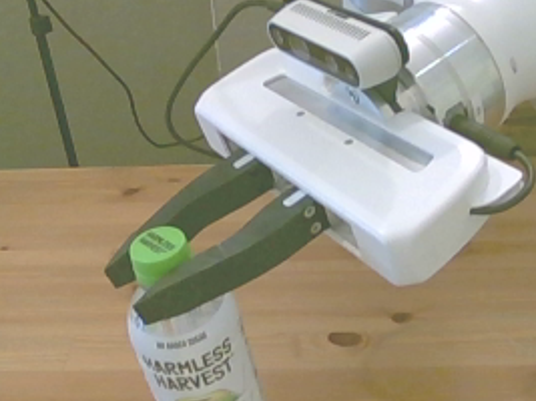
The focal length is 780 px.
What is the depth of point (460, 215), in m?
0.36
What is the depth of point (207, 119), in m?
0.47
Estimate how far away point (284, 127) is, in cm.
43.4
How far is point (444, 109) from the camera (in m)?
0.41
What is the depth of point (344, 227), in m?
0.41
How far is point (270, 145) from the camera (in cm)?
42.5
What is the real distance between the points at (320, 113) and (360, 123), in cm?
2.9
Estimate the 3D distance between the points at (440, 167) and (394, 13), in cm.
15.8
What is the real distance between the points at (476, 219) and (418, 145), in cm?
4.8
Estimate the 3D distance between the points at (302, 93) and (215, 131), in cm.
5.8
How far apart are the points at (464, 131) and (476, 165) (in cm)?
4.5
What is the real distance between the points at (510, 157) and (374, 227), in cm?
8.3
